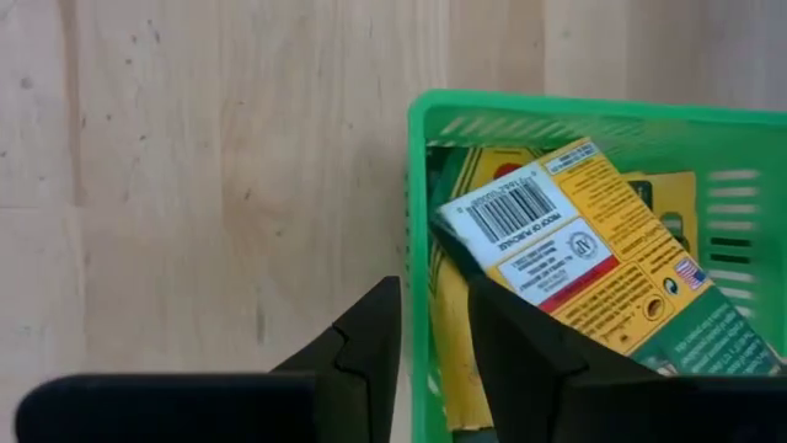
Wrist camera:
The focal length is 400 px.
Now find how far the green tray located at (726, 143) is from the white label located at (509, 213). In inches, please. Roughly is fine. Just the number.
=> 4
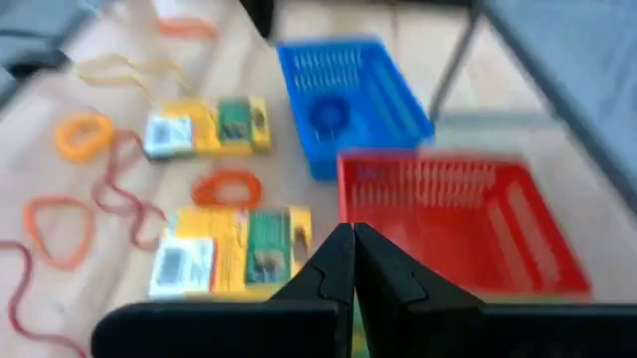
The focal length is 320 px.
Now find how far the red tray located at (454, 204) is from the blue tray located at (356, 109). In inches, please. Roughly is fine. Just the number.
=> 6
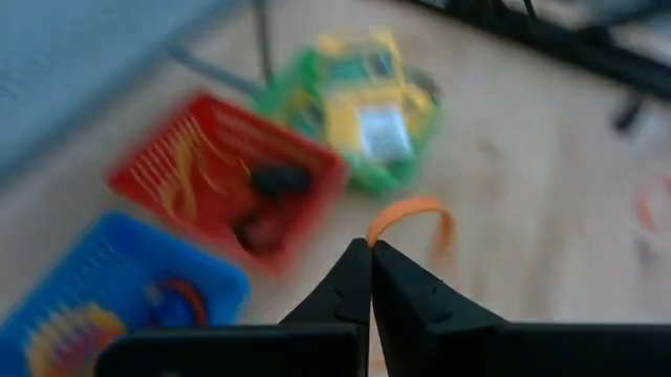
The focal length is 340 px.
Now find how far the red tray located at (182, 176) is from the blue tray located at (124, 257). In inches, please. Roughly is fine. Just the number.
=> 3
